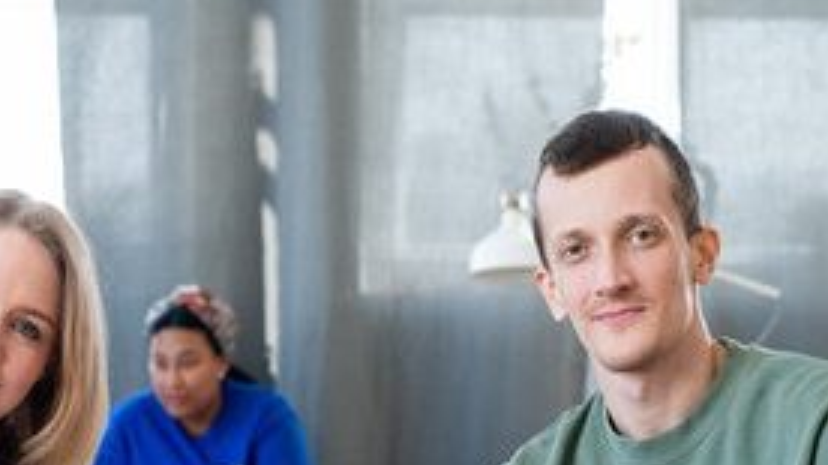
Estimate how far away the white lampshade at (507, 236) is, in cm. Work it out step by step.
Edge pixels: (506, 192), (506, 279)
Actual size ≈ 17.6 cm
Apparent size = 279 - 192 = 87 px
Focal length ≈ 3070 px
Distance = focal length * actual size / apparent size = 3070 * 17.6 / 87 = 621.1 cm
